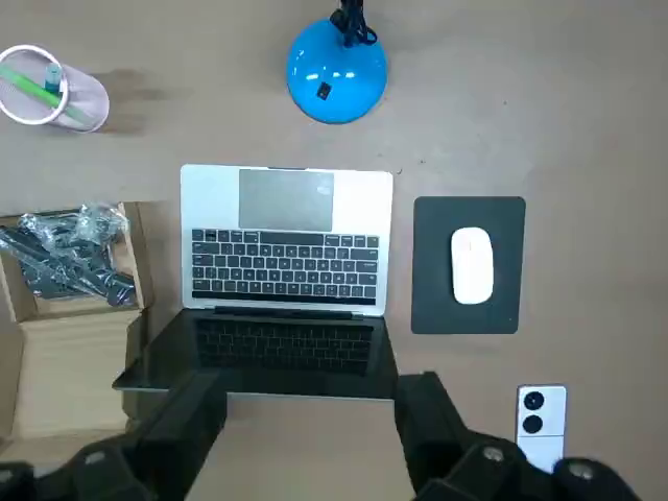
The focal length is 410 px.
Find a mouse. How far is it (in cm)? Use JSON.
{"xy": [472, 265], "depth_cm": 57.7}
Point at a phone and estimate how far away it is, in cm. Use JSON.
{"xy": [541, 418], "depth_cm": 63.3}
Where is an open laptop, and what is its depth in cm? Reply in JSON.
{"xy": [287, 261], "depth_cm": 59.6}
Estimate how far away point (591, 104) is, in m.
0.568
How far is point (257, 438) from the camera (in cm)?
64.3
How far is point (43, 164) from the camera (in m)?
0.583
